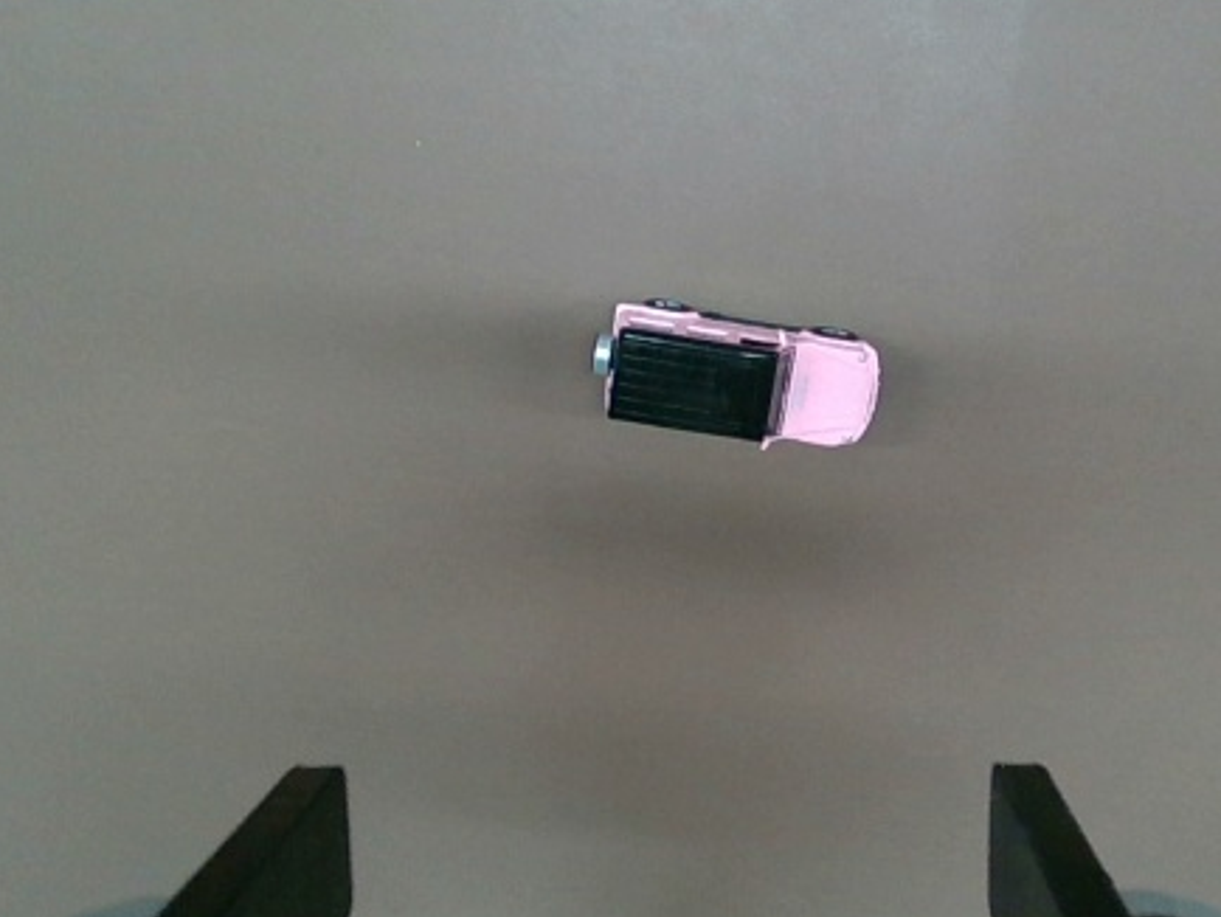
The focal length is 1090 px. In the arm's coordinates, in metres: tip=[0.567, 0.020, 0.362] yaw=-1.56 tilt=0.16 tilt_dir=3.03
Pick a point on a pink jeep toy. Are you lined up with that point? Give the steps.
Pink jeep toy: at (690, 369)
Spot straight below the gripper: (729, 334)
Offset right in the picture: about -0.017 m
Offset up in the picture: about -0.013 m
Picture right, in the arm's axes = (cos(yaw), sin(yaw)) = (cos(-1.56), sin(-1.56)) = (0.011, -1.000)
Picture up, in the arm's axes = (-sin(yaw), cos(yaw)) = (1.000, 0.011)
Move = offset right * picture right + offset up * picture up = -0.017 * (0.011, -1.000) + (-0.013) * (1.000, 0.011) = (-0.013, 0.017) m
Goal = tip + move = (0.567, 0.020) + (-0.013, 0.017) = (0.554, 0.037) m
Distance to move = sqrt((-0.013)^2 + 0.017^2) = 0.021 m
Lined up (within 0.02 m)? 0.021 >= 0.02, so no
